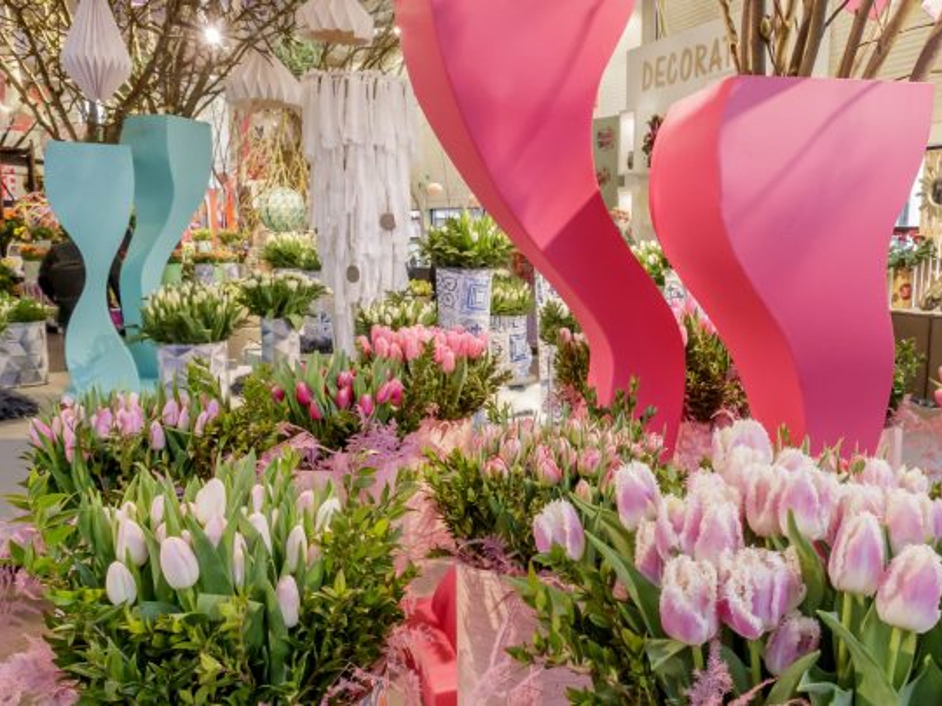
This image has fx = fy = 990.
Between the hanging white decoration at <358, 183> and the pink curved sculpture at <794, 237>, the distance is 2.59m.
Taking its longest dimension, the tall blue vase at <161, 206> measures about 1.04m.
The hanging lantern at <262, 84> is approximately 0.30m in width.
